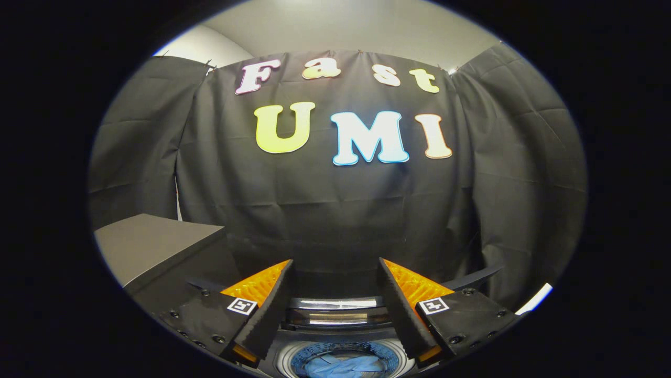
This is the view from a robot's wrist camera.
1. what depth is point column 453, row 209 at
About 79.5 cm.
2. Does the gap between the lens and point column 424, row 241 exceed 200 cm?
No.
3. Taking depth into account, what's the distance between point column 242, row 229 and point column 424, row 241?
About 94.6 cm.
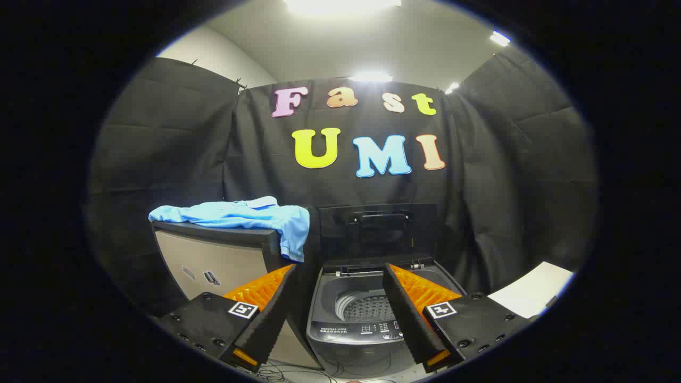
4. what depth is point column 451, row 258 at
About 106.0 cm.
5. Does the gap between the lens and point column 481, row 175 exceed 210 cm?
No.
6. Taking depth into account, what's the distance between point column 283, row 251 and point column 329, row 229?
About 22.1 cm.
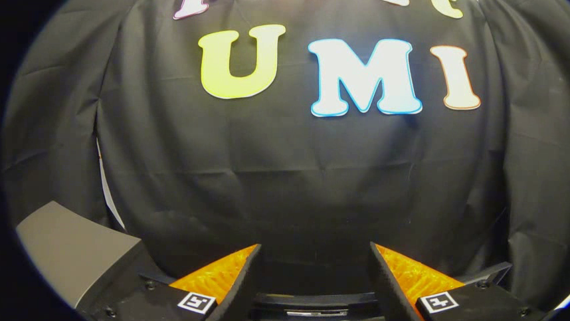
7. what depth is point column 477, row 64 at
About 51.3 cm.
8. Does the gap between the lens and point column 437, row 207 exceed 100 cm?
No.
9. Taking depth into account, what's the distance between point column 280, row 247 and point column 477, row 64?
About 113.9 cm.
